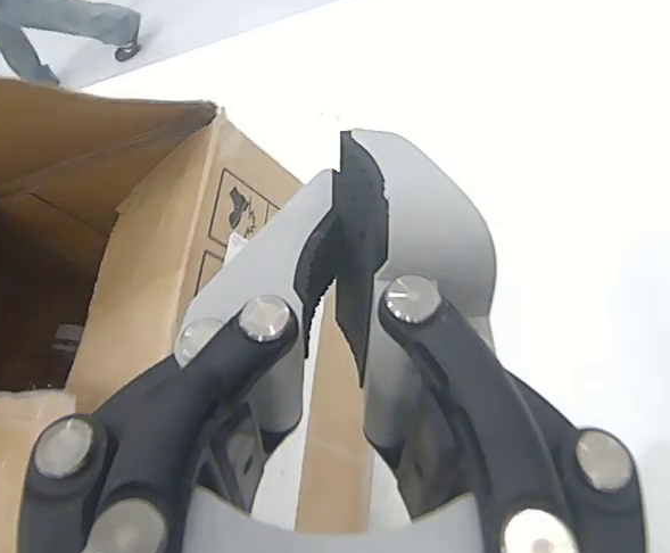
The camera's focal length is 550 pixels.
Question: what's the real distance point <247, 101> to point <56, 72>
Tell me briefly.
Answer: That's roughly 245.9 cm.

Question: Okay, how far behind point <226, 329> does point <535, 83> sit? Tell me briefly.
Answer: 25.7 cm.

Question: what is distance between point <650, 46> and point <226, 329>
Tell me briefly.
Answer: About 34.2 cm, straight-line.

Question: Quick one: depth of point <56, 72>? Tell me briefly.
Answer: Its depth is about 246.3 cm.

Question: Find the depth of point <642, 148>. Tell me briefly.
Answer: The camera is 29.1 cm from point <642, 148>.

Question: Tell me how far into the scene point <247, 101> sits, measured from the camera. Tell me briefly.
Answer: The camera is 50.6 cm from point <247, 101>.

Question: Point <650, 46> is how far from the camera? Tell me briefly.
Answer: Point <650, 46> sits about 31.0 cm away.

